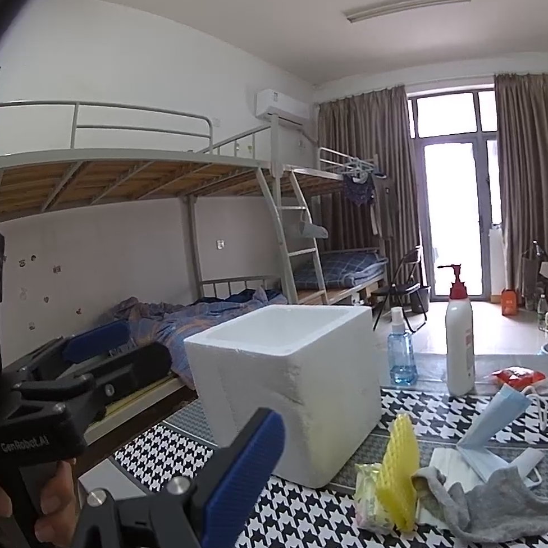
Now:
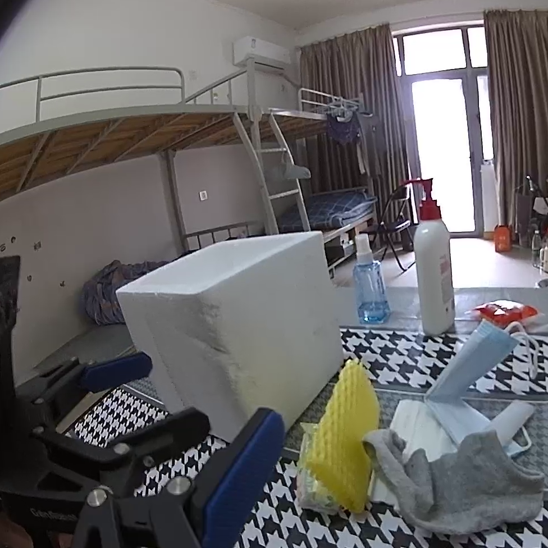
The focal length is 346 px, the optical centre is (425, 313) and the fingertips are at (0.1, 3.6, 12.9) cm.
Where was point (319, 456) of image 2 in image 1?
[386, 485]
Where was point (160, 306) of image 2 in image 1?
[238, 361]
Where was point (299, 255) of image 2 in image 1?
[355, 326]
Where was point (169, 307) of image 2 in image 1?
[250, 363]
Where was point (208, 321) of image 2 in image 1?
[290, 378]
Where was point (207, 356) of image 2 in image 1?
[284, 406]
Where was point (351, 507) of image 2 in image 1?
[403, 526]
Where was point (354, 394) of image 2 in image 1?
[406, 440]
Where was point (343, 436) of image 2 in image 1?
[400, 471]
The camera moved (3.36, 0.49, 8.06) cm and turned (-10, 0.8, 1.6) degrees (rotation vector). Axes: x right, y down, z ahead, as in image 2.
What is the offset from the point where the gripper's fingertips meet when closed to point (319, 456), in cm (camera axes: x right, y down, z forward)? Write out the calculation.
In image 1: (386, 485)
Lens distortion: too large to triangulate
Depth ≈ 19.3 cm
Right of the camera ≈ -6.6 cm
Down from the camera ≈ 8.9 cm
From the fingertips = (right, down, depth) - fingertips = (-6.6, 8.9, 19.3) - (0.1, 3.6, 12.9) = (-6.7, 5.3, 6.4) cm
Between the fingers? no
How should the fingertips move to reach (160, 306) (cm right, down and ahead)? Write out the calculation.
In image 1: (238, 361)
Lens distortion: too large to triangulate
Depth ≈ 22.4 cm
Right of the camera ≈ -22.1 cm
Down from the camera ≈ -0.5 cm
From the fingertips = (right, down, depth) - fingertips = (-22.1, -0.5, 22.4) - (0.1, 3.6, 12.9) = (-22.2, -4.1, 9.5) cm
Between the fingers? no
